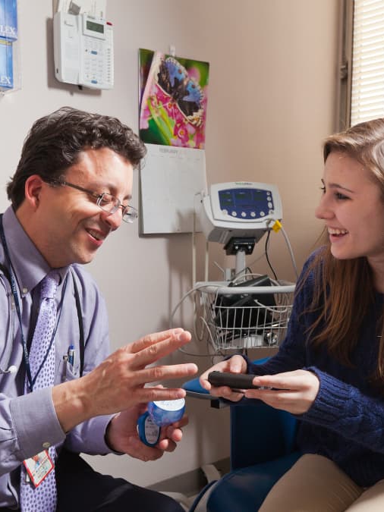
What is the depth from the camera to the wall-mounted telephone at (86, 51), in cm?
190.1
